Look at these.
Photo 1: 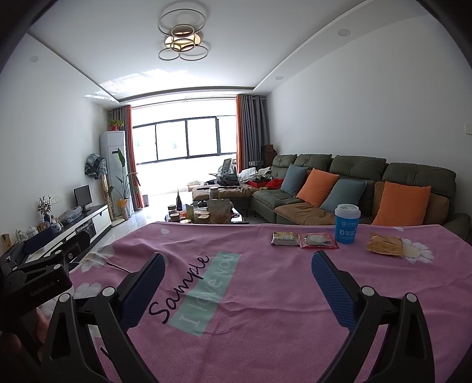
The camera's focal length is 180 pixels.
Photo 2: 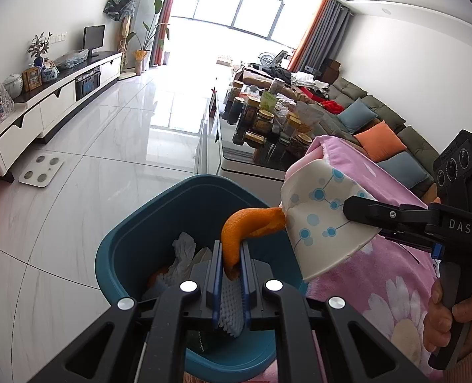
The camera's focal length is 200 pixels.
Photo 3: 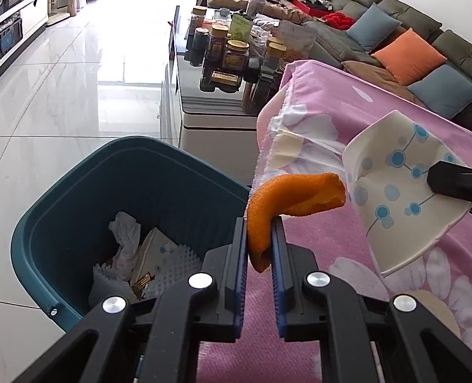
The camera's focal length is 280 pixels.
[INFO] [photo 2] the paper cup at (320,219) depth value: 0.15 m
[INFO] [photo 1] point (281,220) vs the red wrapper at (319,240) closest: the red wrapper at (319,240)
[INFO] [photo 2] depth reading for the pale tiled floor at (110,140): 1.26 m
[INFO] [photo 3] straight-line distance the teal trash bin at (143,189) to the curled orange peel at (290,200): 0.22 m
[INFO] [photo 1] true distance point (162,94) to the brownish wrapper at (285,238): 3.74 m
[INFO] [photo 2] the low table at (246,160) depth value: 0.85 m
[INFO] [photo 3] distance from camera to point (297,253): 0.10 m
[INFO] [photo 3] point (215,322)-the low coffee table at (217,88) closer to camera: point (215,322)
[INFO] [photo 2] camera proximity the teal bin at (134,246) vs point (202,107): the teal bin at (134,246)
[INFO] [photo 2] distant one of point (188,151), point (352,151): point (188,151)
